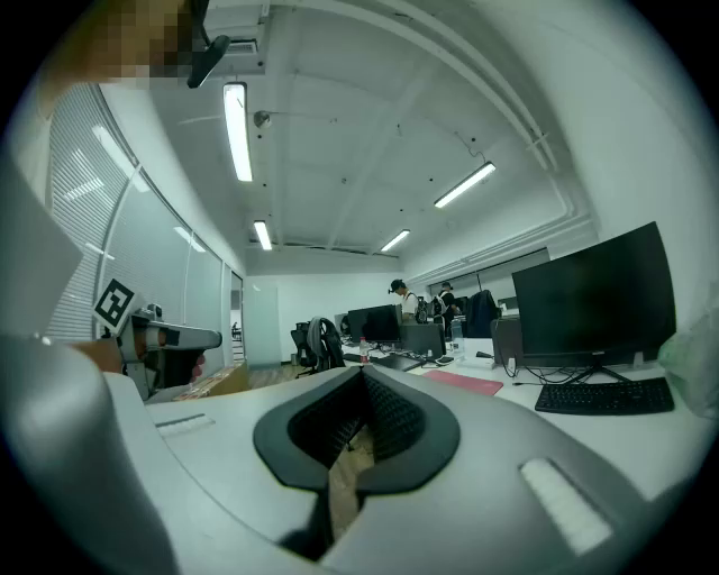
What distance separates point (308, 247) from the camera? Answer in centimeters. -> ~504.5 centimeters
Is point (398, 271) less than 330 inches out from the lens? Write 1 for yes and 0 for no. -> 1
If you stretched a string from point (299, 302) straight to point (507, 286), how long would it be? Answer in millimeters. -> ~5165 millimeters
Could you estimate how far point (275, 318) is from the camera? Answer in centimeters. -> ~412.4 centimeters
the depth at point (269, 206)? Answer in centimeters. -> ~334.1 centimeters
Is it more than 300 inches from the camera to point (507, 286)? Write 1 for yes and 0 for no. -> 0
